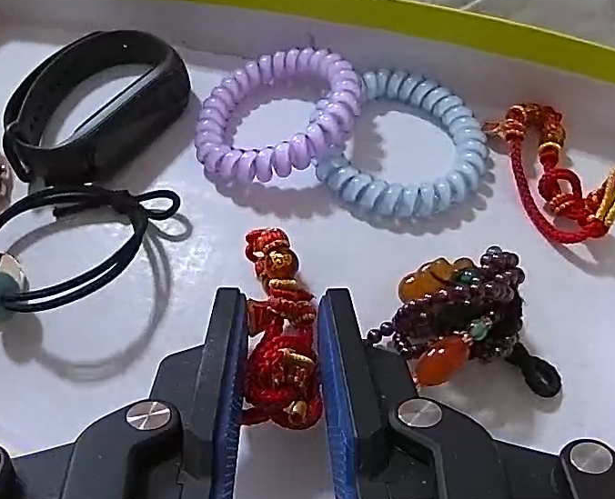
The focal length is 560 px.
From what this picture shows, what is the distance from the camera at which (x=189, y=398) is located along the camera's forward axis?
0.09 meters

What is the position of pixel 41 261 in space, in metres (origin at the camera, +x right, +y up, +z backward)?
(-0.077, -0.005, -0.150)

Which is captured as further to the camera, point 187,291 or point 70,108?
point 70,108

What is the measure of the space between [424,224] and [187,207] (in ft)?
0.22

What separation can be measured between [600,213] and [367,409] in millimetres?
88

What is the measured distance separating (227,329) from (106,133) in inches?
3.15

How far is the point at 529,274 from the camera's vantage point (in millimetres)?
142

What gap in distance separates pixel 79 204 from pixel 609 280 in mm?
154

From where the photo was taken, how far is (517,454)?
0.260 ft

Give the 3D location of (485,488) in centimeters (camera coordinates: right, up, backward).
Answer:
(2.4, -3.3, -6.8)

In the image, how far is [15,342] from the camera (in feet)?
0.45

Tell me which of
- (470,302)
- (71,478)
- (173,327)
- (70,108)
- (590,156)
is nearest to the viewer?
(71,478)

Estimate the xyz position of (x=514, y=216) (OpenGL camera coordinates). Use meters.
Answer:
(0.059, 0.008, -0.152)

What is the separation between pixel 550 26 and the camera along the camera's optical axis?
0.634 feet

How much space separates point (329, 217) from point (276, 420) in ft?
0.20

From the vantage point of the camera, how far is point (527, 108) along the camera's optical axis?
0.16 metres

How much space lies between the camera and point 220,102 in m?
0.17

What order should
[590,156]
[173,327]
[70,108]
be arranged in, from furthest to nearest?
[70,108], [590,156], [173,327]

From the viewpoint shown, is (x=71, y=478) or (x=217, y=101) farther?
(x=217, y=101)

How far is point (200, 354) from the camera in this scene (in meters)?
0.10

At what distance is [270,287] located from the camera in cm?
13.2

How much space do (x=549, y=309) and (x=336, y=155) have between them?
0.238ft

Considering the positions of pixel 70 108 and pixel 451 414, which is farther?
pixel 70 108
